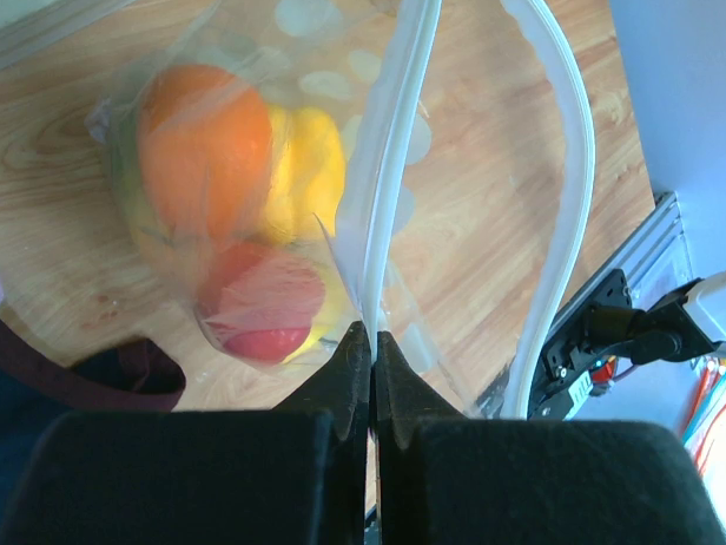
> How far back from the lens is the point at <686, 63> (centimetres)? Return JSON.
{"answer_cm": 61.8}
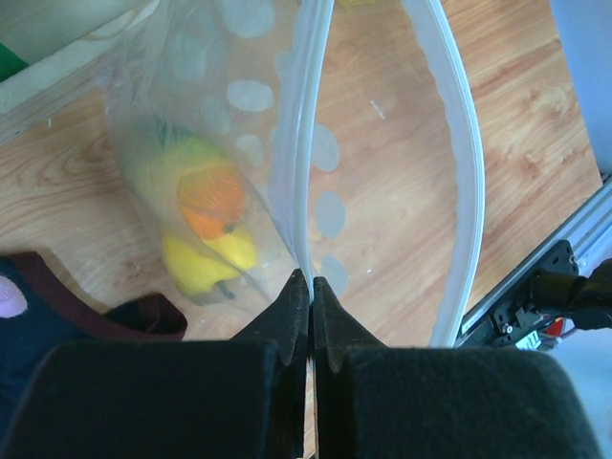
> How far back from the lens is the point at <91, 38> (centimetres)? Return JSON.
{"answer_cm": 26.3}
